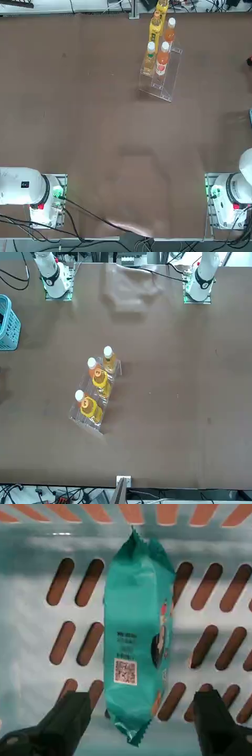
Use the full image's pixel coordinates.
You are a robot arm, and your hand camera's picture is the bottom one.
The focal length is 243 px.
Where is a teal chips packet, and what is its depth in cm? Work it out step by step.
Position in the image: (138, 637)
Edges: (130, 744), (142, 538)
Span in pixels = √((142 - 130)² + (744 - 538)²) = 206 px
Real span ≈ 12.2 cm
Depth = focal length · real span / span in pixels = 243 · 12.2 / 206 = 14.4 cm
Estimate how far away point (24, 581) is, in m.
0.179
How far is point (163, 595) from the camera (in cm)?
14.4
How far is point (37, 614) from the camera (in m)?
0.184
